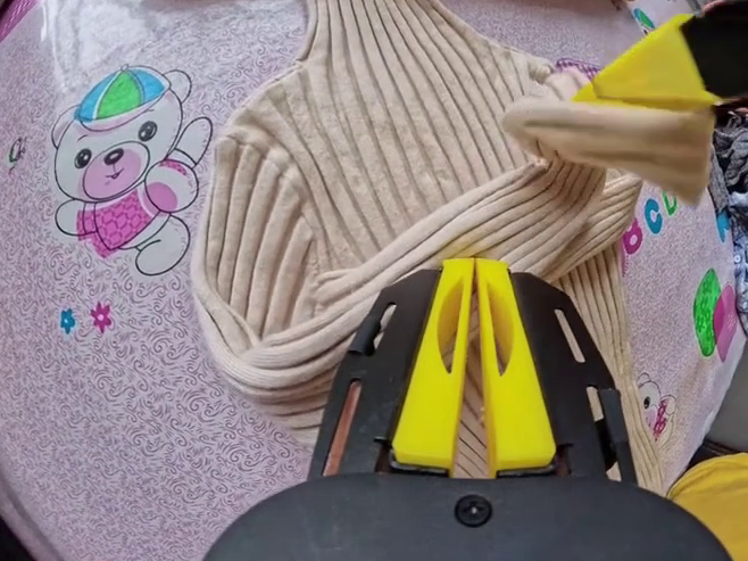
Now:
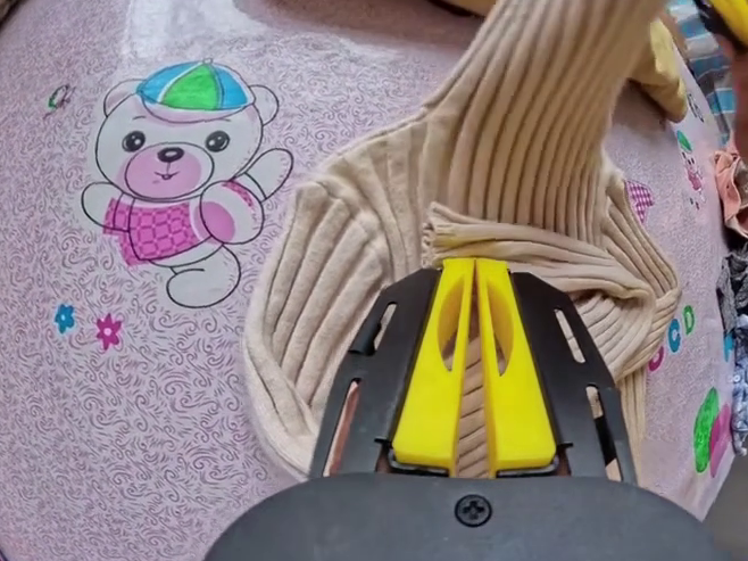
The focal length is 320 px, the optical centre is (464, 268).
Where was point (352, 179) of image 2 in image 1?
[258, 123]
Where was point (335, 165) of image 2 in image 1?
[241, 117]
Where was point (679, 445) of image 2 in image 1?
[676, 329]
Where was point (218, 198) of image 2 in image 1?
[158, 177]
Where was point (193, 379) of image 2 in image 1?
[173, 333]
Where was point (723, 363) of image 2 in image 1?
[719, 243]
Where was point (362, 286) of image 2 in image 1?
[283, 214]
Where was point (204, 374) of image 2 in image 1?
[180, 327]
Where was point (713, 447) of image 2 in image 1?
[719, 330]
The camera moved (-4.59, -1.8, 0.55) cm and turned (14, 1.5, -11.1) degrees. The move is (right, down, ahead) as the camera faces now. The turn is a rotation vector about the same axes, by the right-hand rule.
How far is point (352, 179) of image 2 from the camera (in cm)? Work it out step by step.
In image 1: (258, 123)
Lens distortion: too large to triangulate
Depth: about 15.4 cm
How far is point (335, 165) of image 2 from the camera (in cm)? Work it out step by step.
In image 1: (241, 117)
Lens distortion: too large to triangulate
Depth: about 14.9 cm
